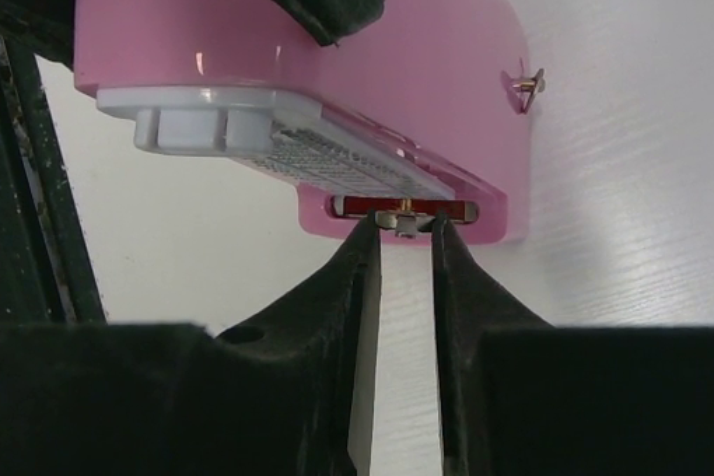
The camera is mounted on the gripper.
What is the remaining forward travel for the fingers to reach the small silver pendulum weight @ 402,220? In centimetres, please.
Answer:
2.4 cm
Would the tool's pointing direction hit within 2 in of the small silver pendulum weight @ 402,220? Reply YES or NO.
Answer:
YES
